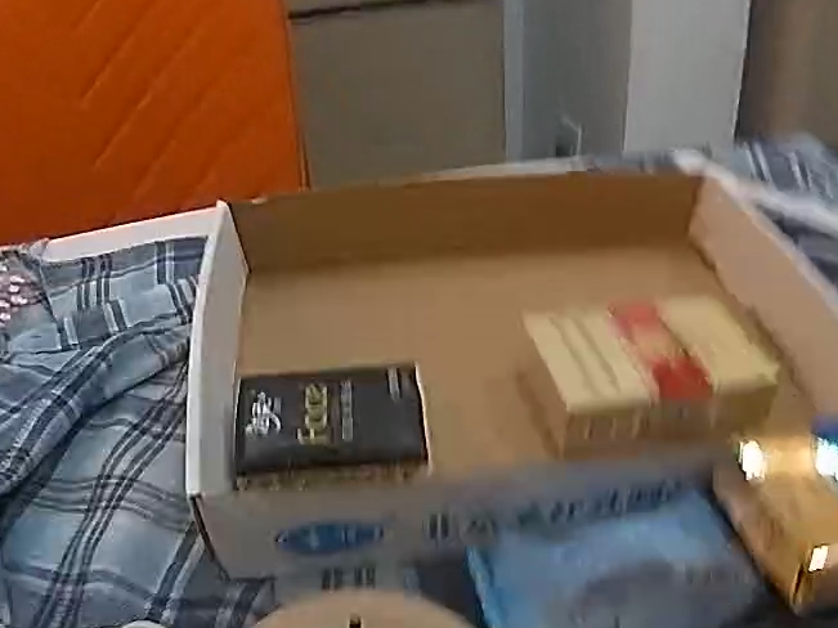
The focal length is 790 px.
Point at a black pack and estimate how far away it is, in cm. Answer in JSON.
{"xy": [327, 418], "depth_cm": 26.6}
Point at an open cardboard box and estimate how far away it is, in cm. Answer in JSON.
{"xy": [487, 272], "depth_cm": 36.6}
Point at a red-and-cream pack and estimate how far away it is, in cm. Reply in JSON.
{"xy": [645, 359], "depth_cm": 28.0}
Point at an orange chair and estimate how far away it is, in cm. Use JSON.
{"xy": [104, 61], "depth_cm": 56.2}
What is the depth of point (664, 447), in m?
0.278
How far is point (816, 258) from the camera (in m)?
0.347
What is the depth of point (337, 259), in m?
0.373
